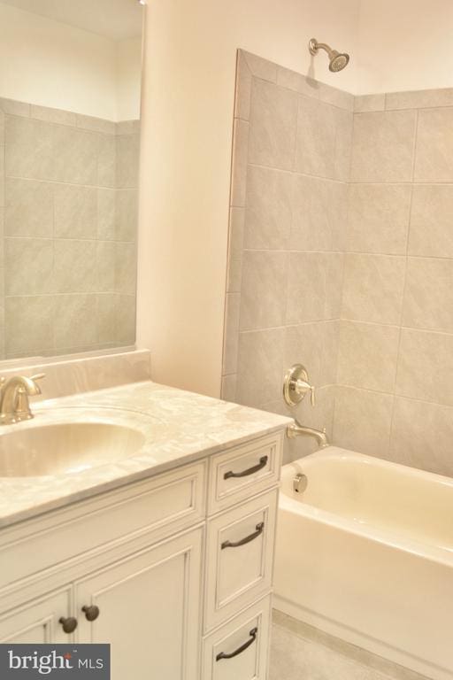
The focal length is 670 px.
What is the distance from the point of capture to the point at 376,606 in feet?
7.16

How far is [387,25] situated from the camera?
273 centimetres

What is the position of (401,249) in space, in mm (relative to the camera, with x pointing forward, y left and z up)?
(2777, -728, 378)

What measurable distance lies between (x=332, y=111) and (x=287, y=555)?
1.73m

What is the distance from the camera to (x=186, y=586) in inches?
60.7

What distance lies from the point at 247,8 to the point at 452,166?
100 centimetres

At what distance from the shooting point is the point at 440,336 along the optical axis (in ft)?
8.87

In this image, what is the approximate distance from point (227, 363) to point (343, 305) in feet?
2.86

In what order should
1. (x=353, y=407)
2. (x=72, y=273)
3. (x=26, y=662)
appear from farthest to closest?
(x=353, y=407) → (x=72, y=273) → (x=26, y=662)

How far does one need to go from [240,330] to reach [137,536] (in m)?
1.10

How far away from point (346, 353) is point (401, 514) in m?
0.72

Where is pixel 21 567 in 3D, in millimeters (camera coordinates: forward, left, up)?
(1170, 359, -400)

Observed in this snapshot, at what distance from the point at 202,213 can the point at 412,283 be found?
3.37ft

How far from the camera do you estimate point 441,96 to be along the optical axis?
261 centimetres

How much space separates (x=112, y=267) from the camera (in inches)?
83.0

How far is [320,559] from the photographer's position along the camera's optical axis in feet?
7.51

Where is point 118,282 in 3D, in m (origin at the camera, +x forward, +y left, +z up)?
(2.13, 0.35, 0.19)

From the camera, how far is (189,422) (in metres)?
1.70

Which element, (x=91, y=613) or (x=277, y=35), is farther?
(x=277, y=35)

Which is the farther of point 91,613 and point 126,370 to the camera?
point 126,370

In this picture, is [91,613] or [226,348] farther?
[226,348]

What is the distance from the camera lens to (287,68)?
240 cm

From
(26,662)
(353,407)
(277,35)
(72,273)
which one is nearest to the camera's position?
(26,662)
